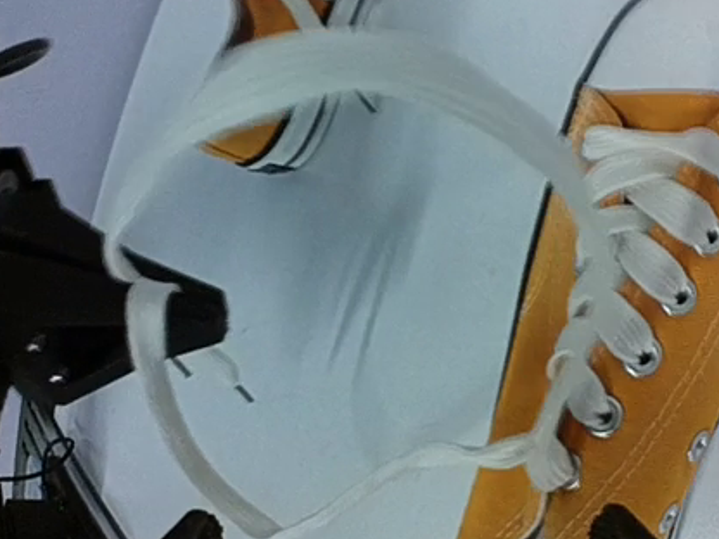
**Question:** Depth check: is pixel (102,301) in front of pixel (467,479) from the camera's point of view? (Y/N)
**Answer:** Y

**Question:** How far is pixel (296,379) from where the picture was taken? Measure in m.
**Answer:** 0.305

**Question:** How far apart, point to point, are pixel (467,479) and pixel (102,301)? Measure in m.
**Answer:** 0.147

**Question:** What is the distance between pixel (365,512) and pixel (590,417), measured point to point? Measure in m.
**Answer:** 0.155

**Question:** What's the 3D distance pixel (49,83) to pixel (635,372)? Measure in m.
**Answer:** 0.628

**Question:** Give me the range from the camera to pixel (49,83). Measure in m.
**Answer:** 0.560

